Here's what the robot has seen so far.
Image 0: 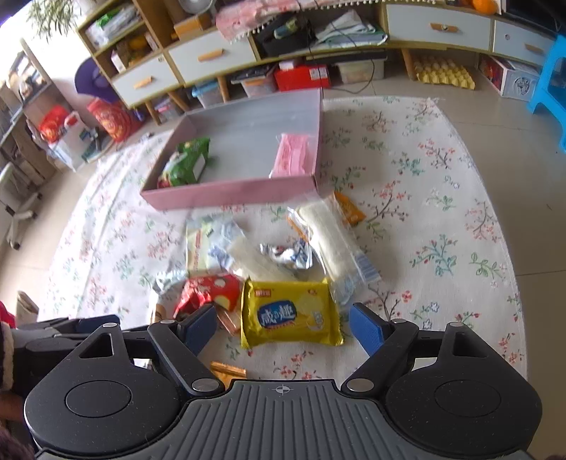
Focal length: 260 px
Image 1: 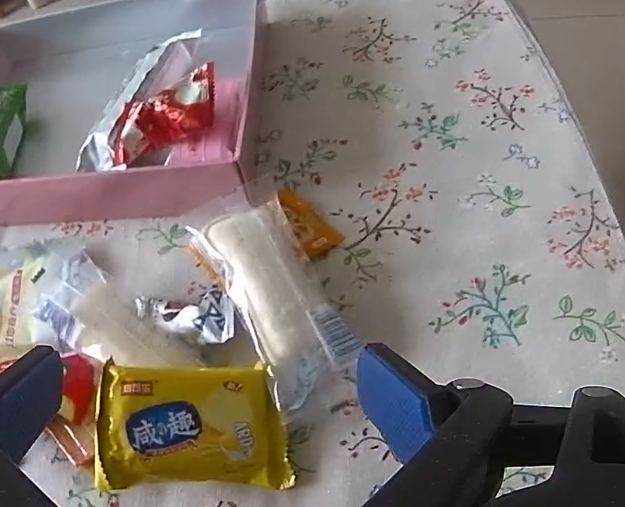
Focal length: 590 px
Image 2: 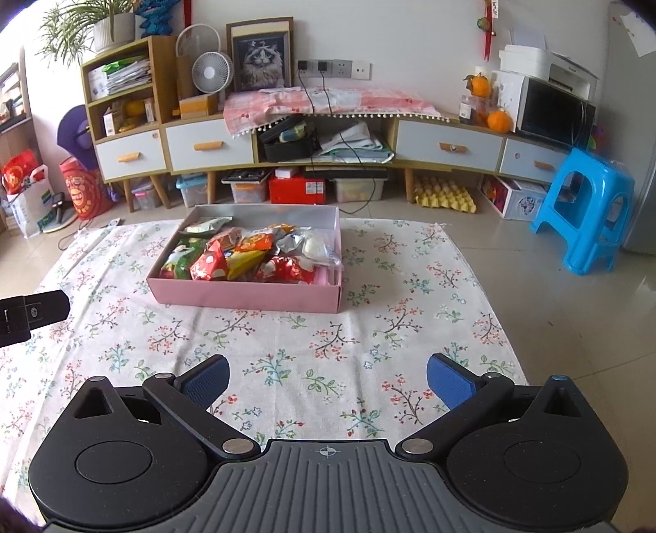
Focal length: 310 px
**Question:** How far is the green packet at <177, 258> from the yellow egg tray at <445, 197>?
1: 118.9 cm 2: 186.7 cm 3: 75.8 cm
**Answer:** 1

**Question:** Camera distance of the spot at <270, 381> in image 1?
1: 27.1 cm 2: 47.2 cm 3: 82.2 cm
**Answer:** 1

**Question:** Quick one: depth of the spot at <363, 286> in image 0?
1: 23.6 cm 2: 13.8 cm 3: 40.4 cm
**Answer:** 1

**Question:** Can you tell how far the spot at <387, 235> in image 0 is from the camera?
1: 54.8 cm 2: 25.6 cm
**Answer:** 2

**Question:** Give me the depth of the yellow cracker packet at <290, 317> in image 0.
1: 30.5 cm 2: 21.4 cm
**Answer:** 2

